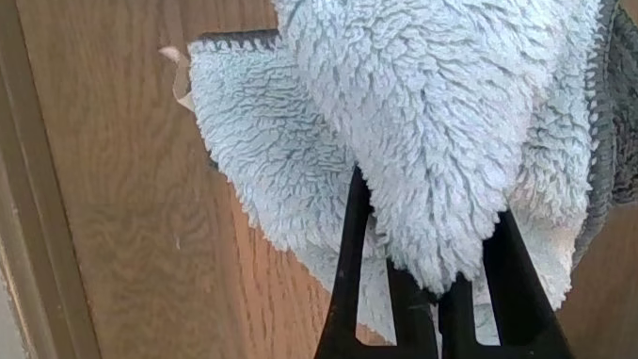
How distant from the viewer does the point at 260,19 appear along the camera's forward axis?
17.57 inches

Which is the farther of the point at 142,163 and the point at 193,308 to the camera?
the point at 193,308

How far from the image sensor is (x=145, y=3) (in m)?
0.447

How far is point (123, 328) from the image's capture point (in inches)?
22.24

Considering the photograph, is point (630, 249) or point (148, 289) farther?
point (148, 289)

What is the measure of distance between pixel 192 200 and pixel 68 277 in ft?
0.405

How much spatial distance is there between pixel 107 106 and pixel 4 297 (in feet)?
0.520

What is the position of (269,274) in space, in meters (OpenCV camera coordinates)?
(-0.042, 0.082, 0.532)

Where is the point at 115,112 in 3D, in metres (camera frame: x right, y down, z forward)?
(-0.155, -0.051, 0.482)

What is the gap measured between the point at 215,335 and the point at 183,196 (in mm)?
139

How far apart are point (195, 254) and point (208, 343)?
9.2 cm

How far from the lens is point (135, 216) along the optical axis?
0.517m

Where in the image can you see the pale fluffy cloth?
[425, 77]

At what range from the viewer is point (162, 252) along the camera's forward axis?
1.739ft

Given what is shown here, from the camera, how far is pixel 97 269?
54.1 cm

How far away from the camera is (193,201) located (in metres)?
0.508

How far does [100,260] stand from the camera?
0.537m
